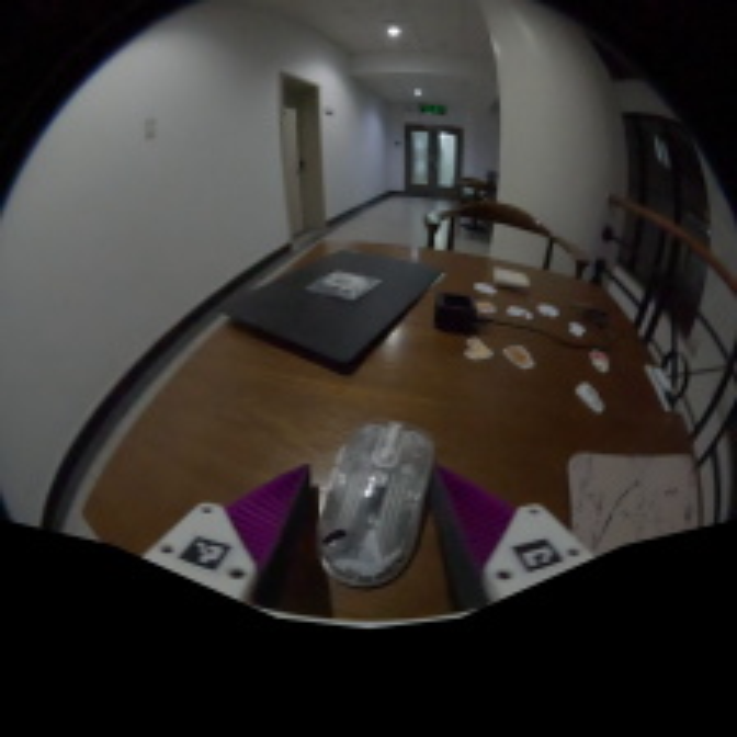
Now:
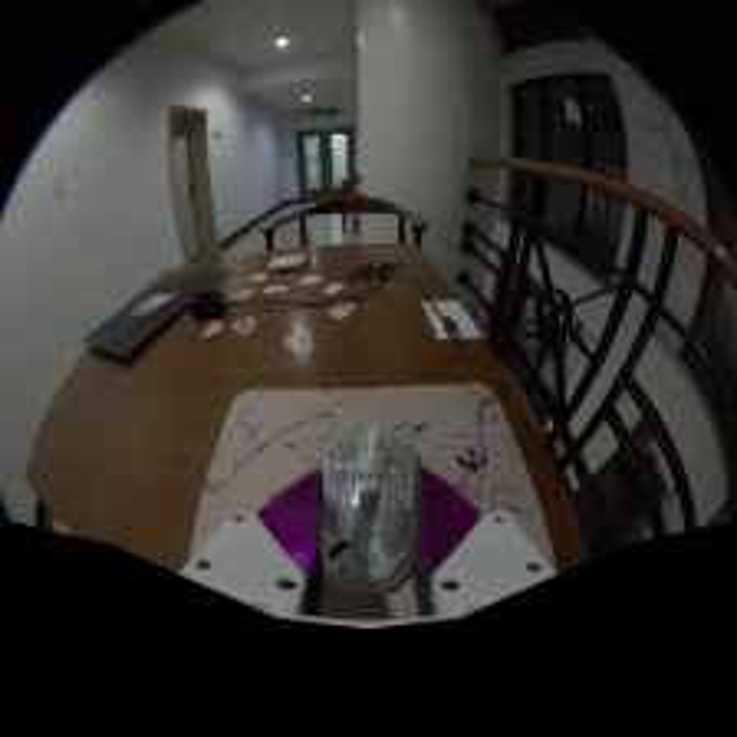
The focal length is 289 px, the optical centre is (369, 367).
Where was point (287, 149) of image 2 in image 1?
[396, 140]
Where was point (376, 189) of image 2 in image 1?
[518, 203]
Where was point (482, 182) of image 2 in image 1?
[615, 221]
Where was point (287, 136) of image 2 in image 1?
[396, 127]
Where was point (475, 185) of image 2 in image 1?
[610, 224]
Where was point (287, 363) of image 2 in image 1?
[594, 422]
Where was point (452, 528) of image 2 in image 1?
on the gripper
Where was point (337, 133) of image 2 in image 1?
[446, 132]
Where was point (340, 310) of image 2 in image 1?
[599, 361]
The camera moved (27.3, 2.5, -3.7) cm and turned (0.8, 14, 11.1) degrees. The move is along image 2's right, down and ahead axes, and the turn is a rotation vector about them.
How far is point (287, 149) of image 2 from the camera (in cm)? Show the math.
Same point in image 1: (396, 140)
Lens distortion: too large to triangulate
Estimated depth ≈ 498.4 cm
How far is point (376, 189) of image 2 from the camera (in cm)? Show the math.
Same point in image 1: (518, 203)
Lens distortion: too large to triangulate
Estimated depth ≈ 141.9 cm
